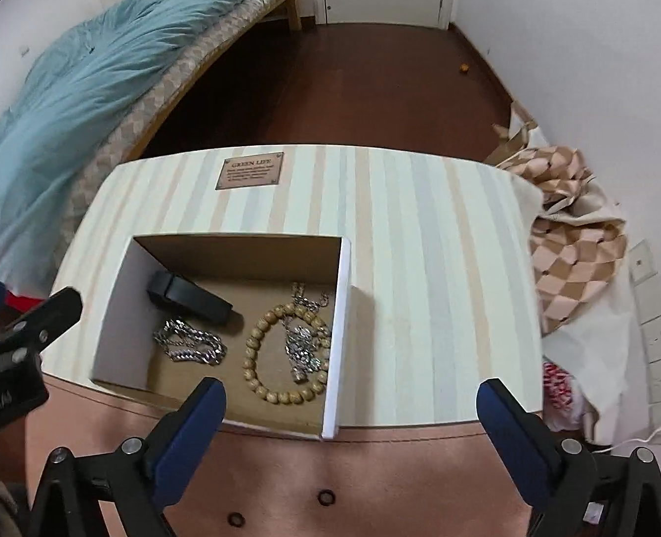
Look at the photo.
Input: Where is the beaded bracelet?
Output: The beaded bracelet is inside the open box, to the right of the black object.
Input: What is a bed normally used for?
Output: Sleeping or resting
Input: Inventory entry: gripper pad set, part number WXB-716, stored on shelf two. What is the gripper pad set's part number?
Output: WXB-716
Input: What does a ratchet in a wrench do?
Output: It lets the wrench turn a fastener in one direction while swinging back freely in the other.
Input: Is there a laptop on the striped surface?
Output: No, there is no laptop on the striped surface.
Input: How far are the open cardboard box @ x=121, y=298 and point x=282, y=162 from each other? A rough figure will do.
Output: 219 mm
